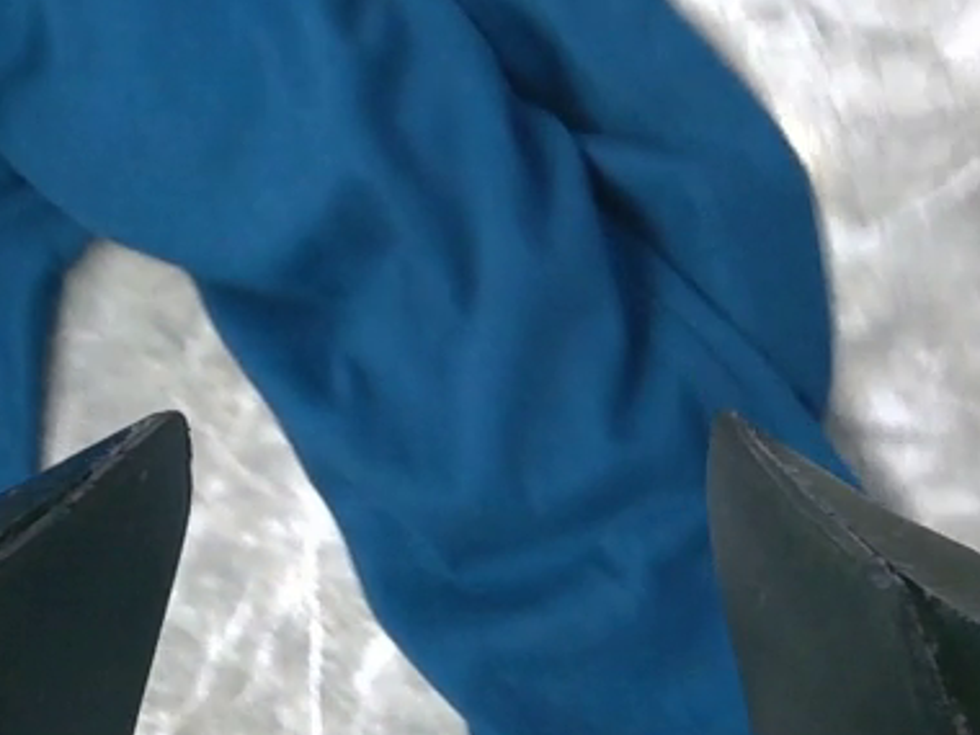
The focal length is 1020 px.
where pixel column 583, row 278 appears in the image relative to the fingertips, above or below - above
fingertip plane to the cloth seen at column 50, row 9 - 7.3in
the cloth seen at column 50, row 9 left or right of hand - left
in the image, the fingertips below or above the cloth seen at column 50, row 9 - below
